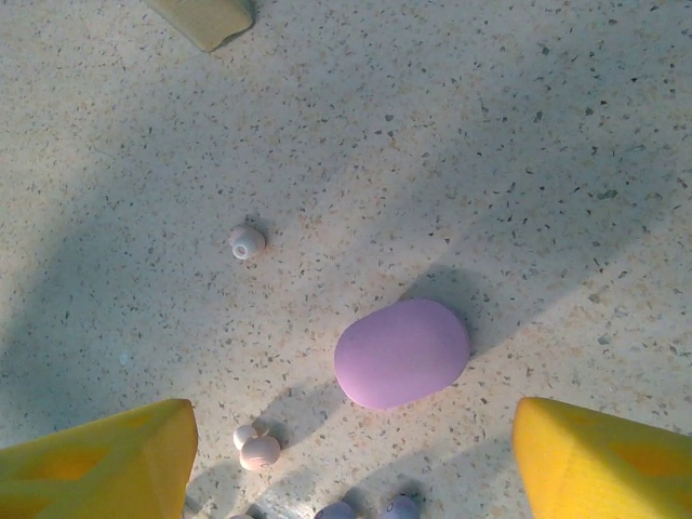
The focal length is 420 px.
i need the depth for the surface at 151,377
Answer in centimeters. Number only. 26
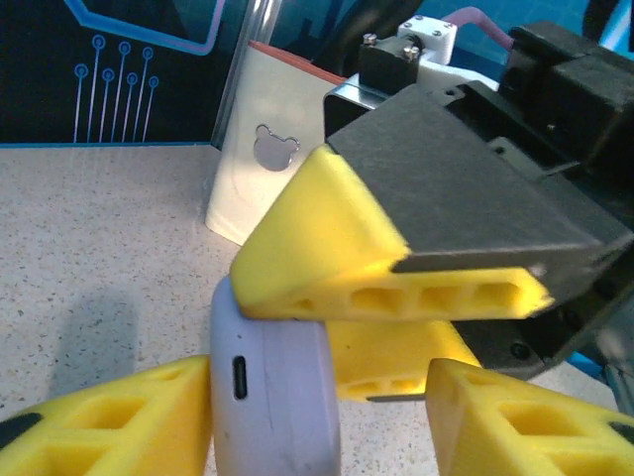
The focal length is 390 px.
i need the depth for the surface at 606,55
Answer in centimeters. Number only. 9
